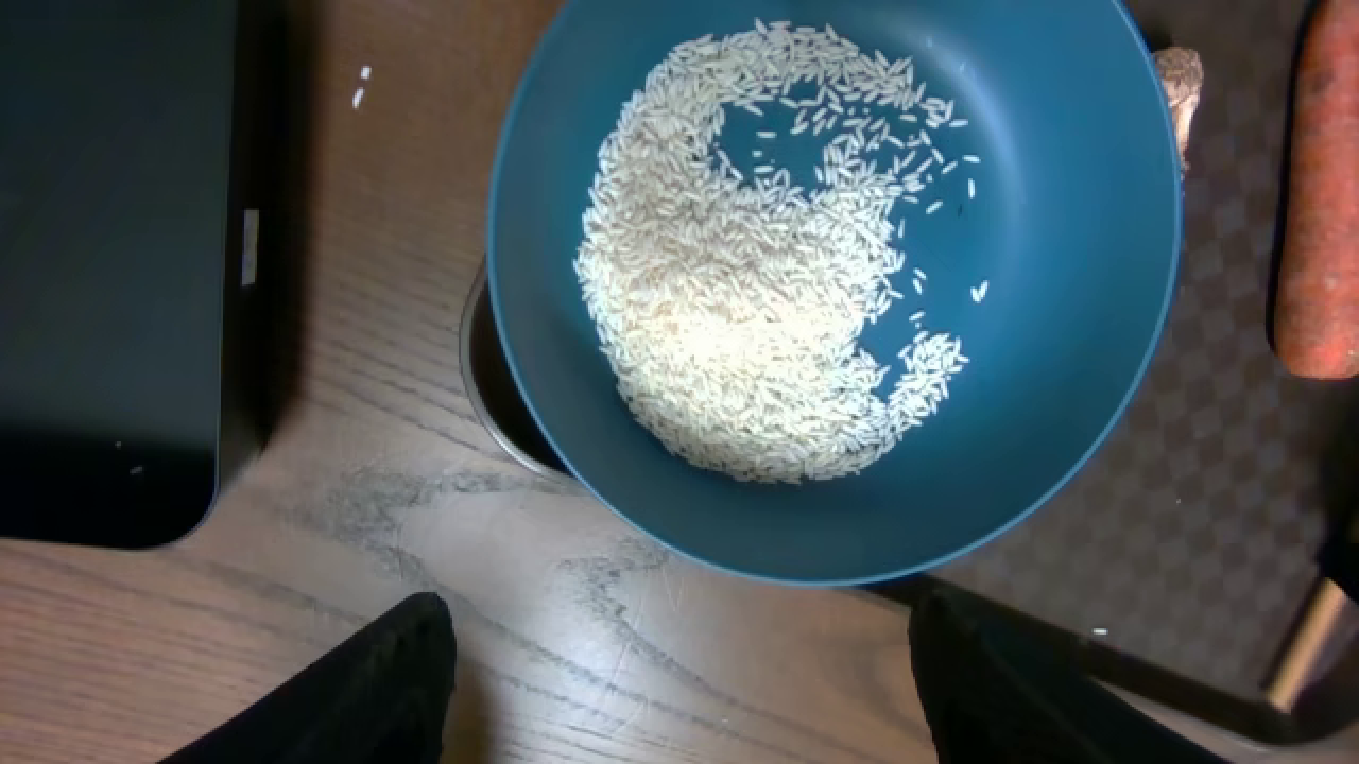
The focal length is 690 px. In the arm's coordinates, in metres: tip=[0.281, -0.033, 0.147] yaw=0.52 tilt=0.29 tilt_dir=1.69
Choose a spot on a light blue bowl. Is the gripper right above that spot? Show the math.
Light blue bowl: at (1064, 232)
Spot straight below the gripper: (633, 405)
Gap right in the picture ≈ 0.142 m
Gap up in the picture ≈ 0.059 m
Picture right, in the arm's axes = (cos(yaw), sin(yaw)) = (cos(0.52), sin(0.52)) = (0.868, 0.497)
Picture up, in the arm's axes = (-sin(yaw), cos(yaw)) = (-0.497, 0.868)
Move = gap right × picture right + gap up × picture up = 0.142 × (0.868, 0.497) + 0.059 × (-0.497, 0.868) = (0.094, 0.122) m
Target = tip + move = (0.281, -0.033) + (0.094, 0.122) = (0.375, 0.089) m
Distance to move = √(0.094² + 0.122²) = 0.154 m
Lined up (within 0.02 m)? 0.154 ≥ 0.02, so no
